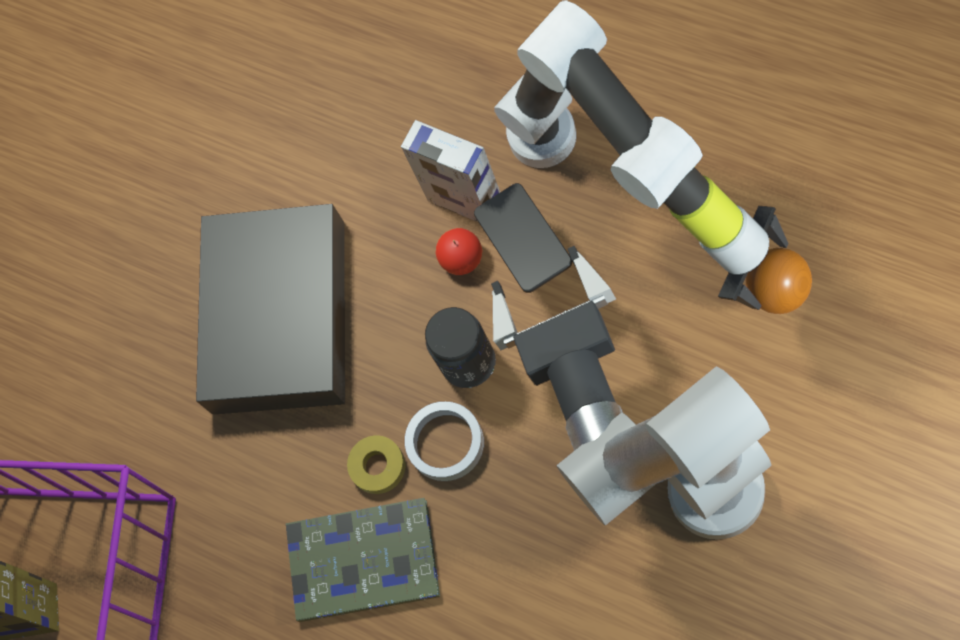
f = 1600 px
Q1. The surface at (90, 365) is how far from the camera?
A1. Around 2.16 meters

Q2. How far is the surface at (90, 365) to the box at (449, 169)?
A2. Around 0.57 meters

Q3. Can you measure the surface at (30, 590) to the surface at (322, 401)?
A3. Around 0.43 meters

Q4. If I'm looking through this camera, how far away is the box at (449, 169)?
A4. Around 1.98 meters

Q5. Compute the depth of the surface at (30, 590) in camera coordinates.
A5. Around 1.98 meters

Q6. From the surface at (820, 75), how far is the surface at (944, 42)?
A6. Around 0.17 meters

